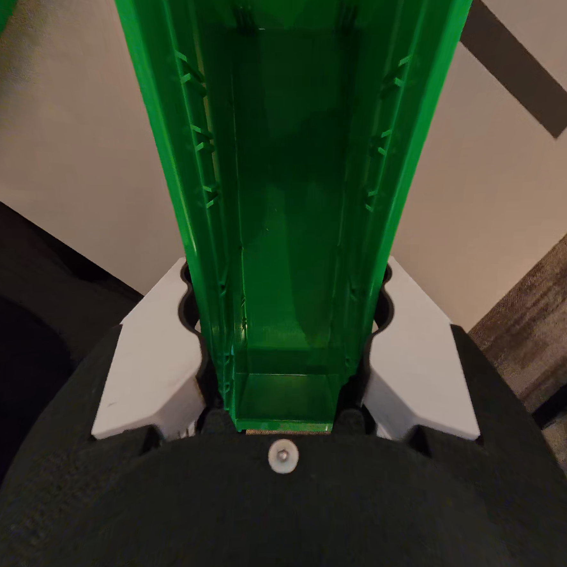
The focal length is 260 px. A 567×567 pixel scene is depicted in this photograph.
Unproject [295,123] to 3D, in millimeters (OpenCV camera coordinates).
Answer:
(8, -102, 160)

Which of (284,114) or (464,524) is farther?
(284,114)

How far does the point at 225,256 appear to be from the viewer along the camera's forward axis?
15.2 cm

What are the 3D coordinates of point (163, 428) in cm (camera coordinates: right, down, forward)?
(-2.8, 3.4, 6.2)

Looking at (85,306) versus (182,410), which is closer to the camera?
(182,410)

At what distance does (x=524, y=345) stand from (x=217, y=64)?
1.58 m

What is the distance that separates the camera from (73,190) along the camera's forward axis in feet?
1.30

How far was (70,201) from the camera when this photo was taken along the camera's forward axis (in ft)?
1.31

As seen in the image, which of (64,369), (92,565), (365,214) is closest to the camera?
(92,565)

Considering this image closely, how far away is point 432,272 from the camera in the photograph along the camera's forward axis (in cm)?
41.3

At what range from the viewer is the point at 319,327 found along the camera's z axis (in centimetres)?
22.4

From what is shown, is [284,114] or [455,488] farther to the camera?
[284,114]

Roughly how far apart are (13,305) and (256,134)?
52.9 centimetres

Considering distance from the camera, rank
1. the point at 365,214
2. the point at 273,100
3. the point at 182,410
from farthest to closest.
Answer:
the point at 273,100, the point at 365,214, the point at 182,410

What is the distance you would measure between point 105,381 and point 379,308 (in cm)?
9.3

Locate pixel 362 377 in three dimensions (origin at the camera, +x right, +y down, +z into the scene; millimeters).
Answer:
(24, 27, 76)

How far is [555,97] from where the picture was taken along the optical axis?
345mm

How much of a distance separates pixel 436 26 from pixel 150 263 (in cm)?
43.7

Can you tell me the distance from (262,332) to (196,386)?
0.16 meters

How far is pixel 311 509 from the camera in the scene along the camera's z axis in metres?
0.04

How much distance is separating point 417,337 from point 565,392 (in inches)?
69.33

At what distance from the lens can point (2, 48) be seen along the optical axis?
1.150 feet

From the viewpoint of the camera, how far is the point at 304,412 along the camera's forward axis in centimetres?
20.8
